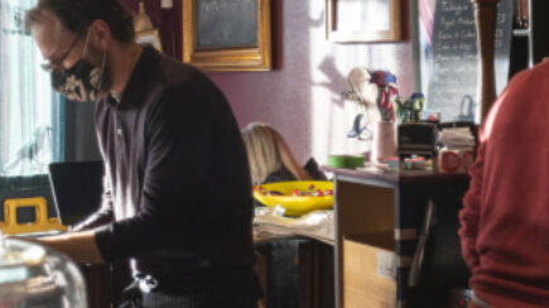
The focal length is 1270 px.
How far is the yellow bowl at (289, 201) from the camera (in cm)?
426.2
